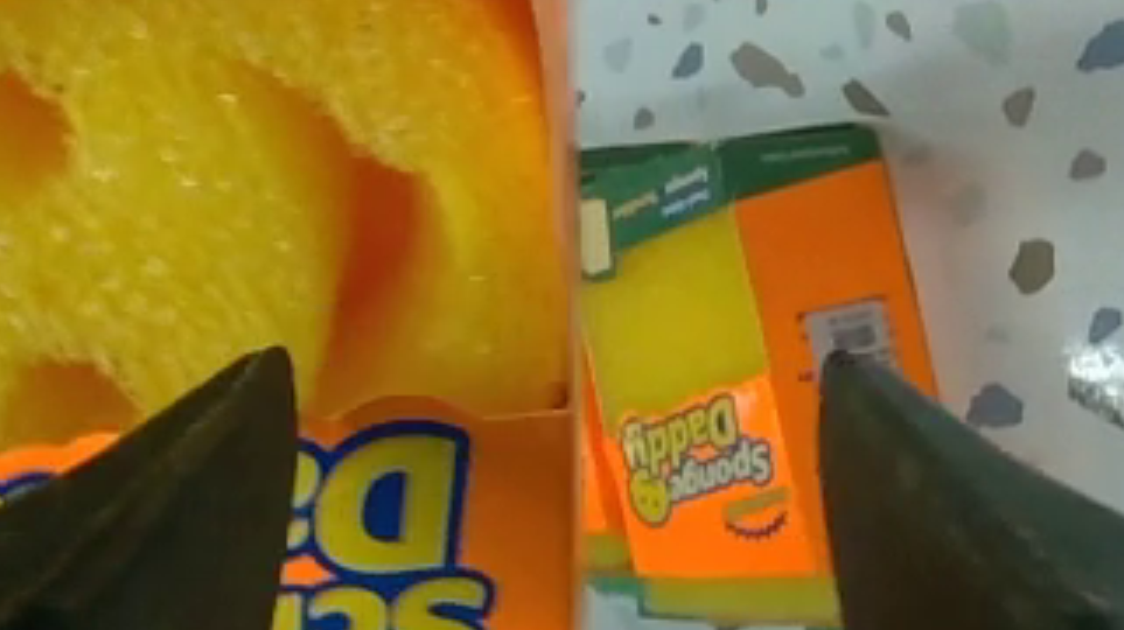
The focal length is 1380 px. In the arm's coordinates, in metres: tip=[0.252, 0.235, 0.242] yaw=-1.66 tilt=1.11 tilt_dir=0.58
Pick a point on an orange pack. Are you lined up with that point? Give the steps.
Orange pack: pixel (29, 57)
Where the gripper would land, going straight down: (562, 385)
Offset right in the picture ≈ -0.027 m
Offset up in the picture ≈ 0.035 m
Picture right, in the arm's axes = (cos(yaw), sin(yaw)) = (cos(-1.66), sin(-1.66)) = (-0.089, -0.996)
Picture up, in the arm's axes = (-sin(yaw), cos(yaw)) = (0.996, -0.089)
Move = offset right · picture right + offset up · picture up = -0.027 · (-0.089, -0.996) + 0.035 · (0.996, -0.089) = (0.037, 0.024) m
New position = tip + move = (0.252, 0.235) + (0.037, 0.024) = (0.289, 0.259) m
Length of the move = √(0.037² + 0.024²) = 0.044 m
Lined up (within 0.02 m)? 0.044 ≥ 0.02, so no
